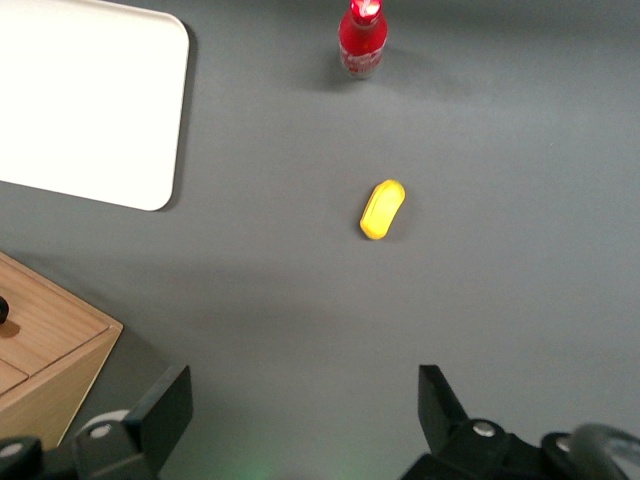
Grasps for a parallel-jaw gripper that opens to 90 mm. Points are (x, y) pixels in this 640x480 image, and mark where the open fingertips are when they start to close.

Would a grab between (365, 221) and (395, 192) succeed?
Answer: No

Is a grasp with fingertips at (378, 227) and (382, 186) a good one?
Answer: No

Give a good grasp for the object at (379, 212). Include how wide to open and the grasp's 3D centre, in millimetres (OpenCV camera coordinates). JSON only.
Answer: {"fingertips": [[362, 198], [398, 216]], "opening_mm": 56, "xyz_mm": [77, -45, 530]}

